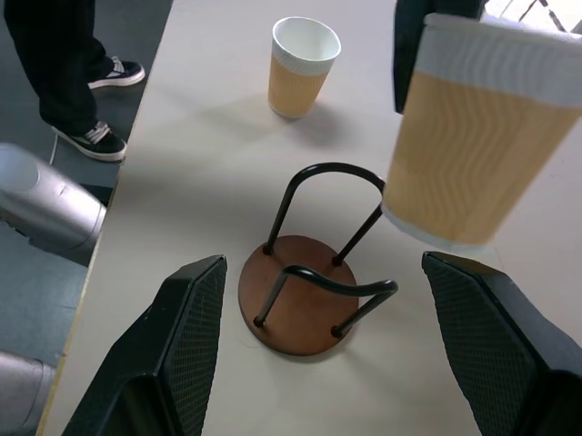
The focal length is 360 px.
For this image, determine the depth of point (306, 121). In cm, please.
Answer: roughly 42.0 cm
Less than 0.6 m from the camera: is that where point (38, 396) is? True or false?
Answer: true
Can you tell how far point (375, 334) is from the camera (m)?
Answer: roughly 0.307 m
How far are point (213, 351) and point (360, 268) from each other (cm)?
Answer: roughly 26.6 cm
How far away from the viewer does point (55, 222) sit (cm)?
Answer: roughly 42.8 cm
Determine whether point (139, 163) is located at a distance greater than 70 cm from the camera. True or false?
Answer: false
